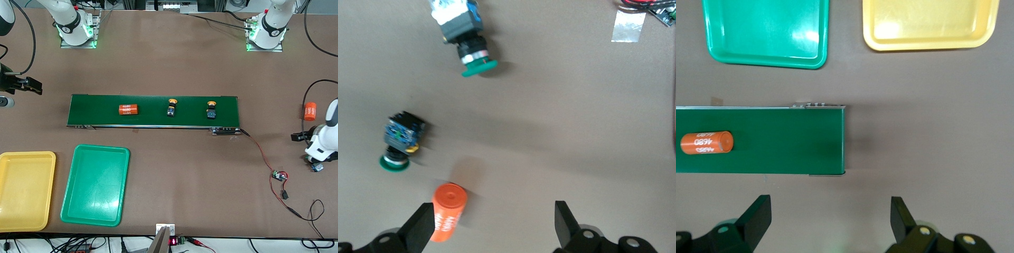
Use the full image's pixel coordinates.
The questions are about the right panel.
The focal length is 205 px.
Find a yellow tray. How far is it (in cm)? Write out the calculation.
Position in the image: (929, 24)
Opposite edges: (863, 25), (995, 25)
Size in the image = 995 - 863 = 132 px
Actual size ~ 26.5 cm
Depth = focal length * actual size / size in the image = 205 * 26.5 / 132 = 41.2 cm
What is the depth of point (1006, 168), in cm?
52.4
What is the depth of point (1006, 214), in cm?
56.3
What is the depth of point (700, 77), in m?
0.472
